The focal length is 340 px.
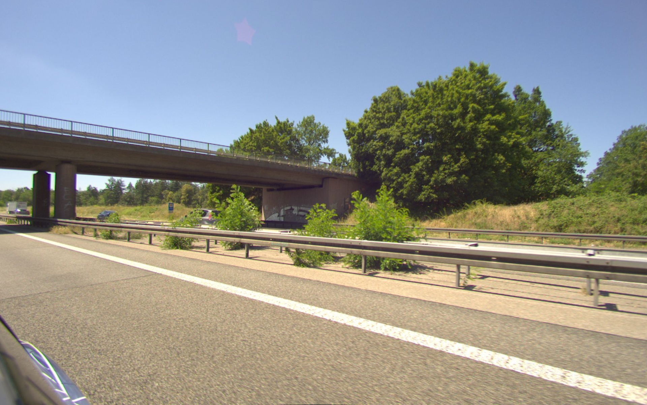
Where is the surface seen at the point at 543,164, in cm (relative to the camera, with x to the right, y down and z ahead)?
(2564, -413, 3833)

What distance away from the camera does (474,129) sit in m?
31.3

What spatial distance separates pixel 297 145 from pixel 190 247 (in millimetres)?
46130

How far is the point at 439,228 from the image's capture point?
26152 mm

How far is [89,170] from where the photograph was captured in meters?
31.2

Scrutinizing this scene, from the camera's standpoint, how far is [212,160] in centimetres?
2949

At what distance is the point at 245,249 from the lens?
469 inches

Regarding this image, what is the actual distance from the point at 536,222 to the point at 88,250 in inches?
1084

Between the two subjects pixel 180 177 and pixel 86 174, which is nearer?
pixel 86 174

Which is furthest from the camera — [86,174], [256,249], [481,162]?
[481,162]

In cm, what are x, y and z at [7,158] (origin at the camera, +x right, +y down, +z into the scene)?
(-2087, -282, 2256)

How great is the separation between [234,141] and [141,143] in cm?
3848

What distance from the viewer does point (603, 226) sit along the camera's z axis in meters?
21.7

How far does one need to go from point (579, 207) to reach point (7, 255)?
1247 inches

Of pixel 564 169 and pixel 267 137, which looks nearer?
pixel 564 169

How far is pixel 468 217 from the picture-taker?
2883 centimetres

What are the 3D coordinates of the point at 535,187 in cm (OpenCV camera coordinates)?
(2537, -161, 3929)

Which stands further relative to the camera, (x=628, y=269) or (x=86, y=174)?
(x=86, y=174)

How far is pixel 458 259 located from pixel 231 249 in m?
8.28

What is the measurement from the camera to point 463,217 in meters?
28.7

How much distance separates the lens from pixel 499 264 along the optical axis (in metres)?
5.52

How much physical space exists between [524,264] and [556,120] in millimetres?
47239

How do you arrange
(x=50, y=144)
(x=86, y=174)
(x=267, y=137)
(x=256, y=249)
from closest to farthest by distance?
(x=256, y=249)
(x=50, y=144)
(x=86, y=174)
(x=267, y=137)
